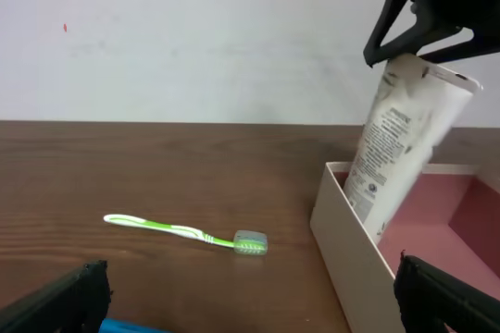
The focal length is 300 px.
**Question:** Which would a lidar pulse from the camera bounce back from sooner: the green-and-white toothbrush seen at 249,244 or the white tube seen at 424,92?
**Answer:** the white tube

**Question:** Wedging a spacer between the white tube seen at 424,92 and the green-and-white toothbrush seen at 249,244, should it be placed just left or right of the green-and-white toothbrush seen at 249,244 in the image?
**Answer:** right

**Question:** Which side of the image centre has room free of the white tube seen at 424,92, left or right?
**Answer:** left

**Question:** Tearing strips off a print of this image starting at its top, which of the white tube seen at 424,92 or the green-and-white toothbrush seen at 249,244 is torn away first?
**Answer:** the white tube

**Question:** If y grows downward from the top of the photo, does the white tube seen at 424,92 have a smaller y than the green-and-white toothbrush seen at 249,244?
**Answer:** yes

